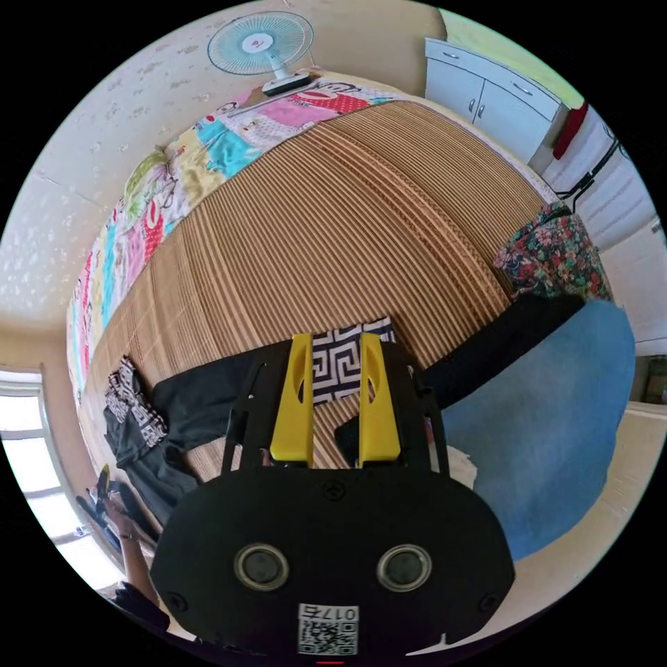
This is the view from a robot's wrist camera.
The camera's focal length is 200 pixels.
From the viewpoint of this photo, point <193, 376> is 10 inches away.
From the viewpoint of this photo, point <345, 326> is 9 inches away.
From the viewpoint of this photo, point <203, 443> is 10 inches away.
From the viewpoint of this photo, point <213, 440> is 10 inches away.
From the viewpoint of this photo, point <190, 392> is 10 inches away.
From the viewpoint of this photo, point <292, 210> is 10 inches away.
